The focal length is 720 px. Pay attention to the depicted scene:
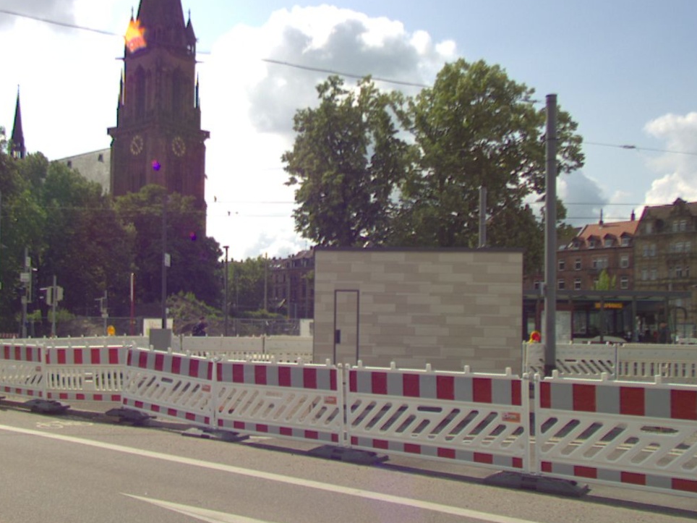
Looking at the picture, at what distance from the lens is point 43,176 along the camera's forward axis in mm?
61399

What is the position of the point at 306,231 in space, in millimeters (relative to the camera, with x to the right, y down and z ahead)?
(-3227, -2141, 54612)

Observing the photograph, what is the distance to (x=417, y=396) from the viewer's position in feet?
26.2

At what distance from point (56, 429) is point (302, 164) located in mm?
49165

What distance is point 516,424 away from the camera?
13.0 meters

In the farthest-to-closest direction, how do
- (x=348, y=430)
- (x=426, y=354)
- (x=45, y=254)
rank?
(x=45, y=254), (x=426, y=354), (x=348, y=430)

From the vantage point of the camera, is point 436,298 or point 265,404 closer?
point 436,298

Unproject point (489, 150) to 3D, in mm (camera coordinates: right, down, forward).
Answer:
(10424, -8120, 58114)

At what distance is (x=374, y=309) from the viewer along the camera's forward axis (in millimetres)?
13224

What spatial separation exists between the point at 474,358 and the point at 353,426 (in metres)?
2.57

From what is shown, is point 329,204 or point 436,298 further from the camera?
point 329,204

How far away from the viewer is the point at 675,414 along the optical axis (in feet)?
22.1

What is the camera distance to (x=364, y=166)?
56877 mm

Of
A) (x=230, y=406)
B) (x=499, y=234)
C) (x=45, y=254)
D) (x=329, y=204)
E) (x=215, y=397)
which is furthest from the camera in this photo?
(x=45, y=254)

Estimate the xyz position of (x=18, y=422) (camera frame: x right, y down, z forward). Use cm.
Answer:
(-510, 244, 1048)

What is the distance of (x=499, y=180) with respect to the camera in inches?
2152

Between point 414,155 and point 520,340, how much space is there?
3933 cm

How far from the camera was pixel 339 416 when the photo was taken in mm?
13051

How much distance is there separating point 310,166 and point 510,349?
137ft

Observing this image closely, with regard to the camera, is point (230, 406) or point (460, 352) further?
point (230, 406)

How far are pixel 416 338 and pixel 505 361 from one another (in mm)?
1579

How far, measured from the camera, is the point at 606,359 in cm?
1877

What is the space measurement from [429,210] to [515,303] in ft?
126
